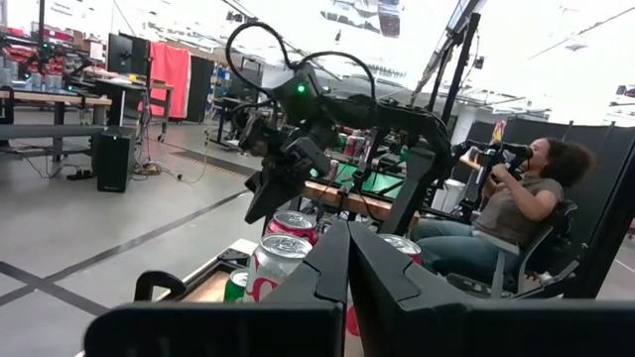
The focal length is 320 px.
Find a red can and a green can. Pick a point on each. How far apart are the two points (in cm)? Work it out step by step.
Red can: pixel (294, 223), depth ≈ 39.1 cm
Green can: pixel (236, 282), depth ≈ 53.5 cm
Difference across the image ≈ 15.9 cm
Depth difference = 53.5 - 39.1 = 14.4 cm
Straight-line distance = √(difference across the image² + depth difference²) = √(15.9² + 14.4²) = 21.5 cm
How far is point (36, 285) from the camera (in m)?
1.726
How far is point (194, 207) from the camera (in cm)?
320.3
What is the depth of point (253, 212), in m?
0.418
